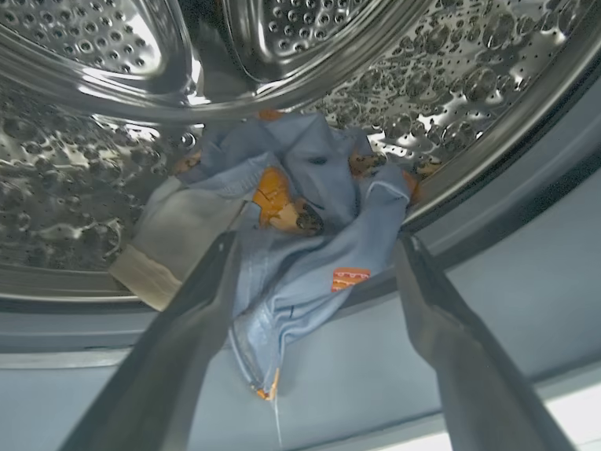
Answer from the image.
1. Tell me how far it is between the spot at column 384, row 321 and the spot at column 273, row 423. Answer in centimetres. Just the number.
6.5
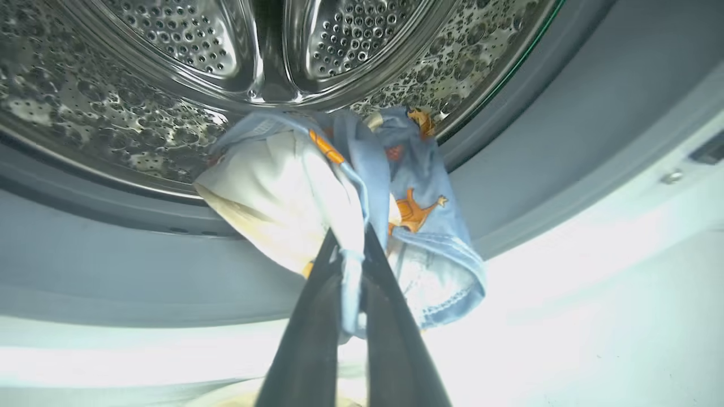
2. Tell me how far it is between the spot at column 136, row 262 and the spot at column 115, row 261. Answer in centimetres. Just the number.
1.1
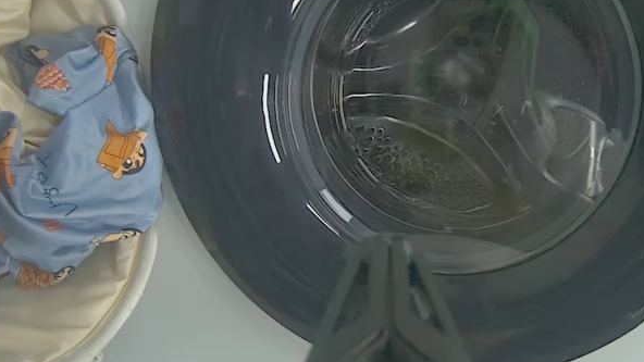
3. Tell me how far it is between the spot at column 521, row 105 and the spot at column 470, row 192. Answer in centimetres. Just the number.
9.2
